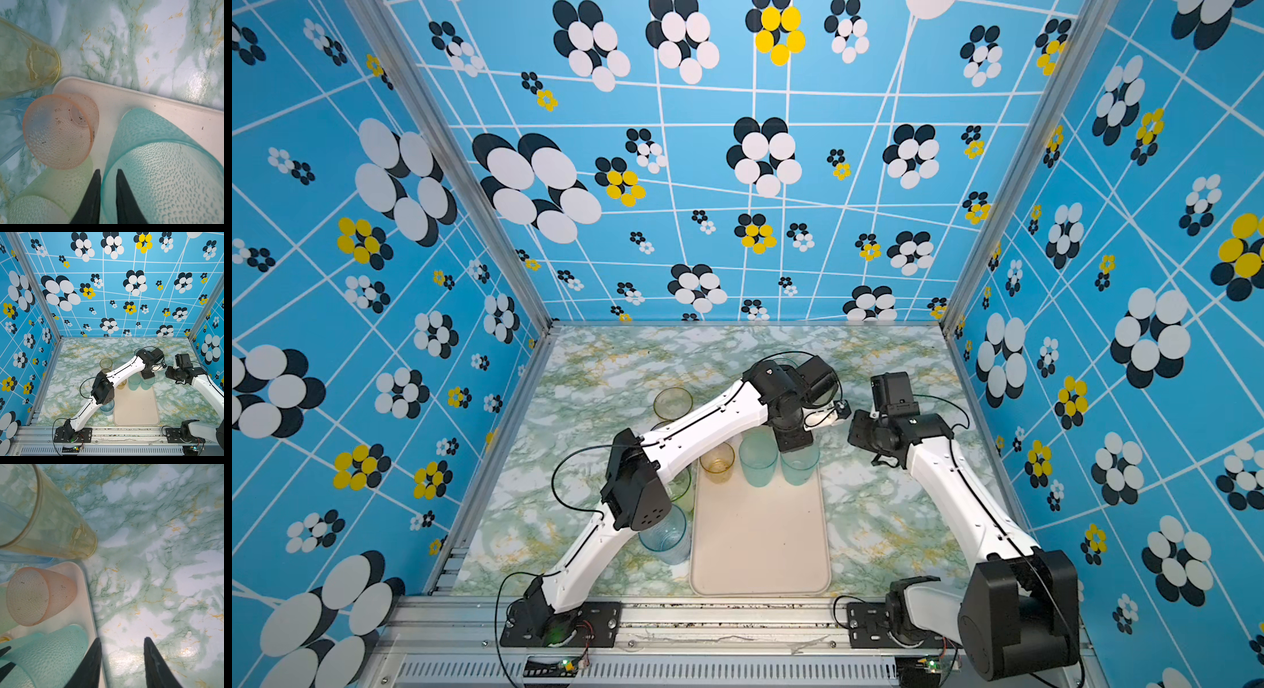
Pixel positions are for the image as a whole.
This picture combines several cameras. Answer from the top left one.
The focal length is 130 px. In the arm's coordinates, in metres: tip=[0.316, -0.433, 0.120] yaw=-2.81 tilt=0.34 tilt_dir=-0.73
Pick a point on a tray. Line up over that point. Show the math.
Tray: at (211, 139)
Going straight down, the gripper lands at: (117, 127)
Error right in the picture: about 0.133 m
Error up in the picture: about -0.010 m
Picture right, in the arm's axes = (cos(yaw), sin(yaw)) = (cos(-2.81), sin(-2.81)) = (-0.946, -0.326)
Picture up, in the arm's axes = (-sin(yaw), cos(yaw)) = (0.326, -0.946)
Move = error right * picture right + error up * picture up = 0.133 * (-0.946, -0.326) + (-0.010) * (0.326, -0.946) = (-0.129, -0.034) m
New position = tip + move = (0.316, -0.433) + (-0.129, -0.034) = (0.187, -0.467) m
Distance to move = sqrt((-0.129)^2 + (-0.034)^2) = 0.133 m
Lined up already (within 0.02 m)? 0.133 >= 0.02, so no
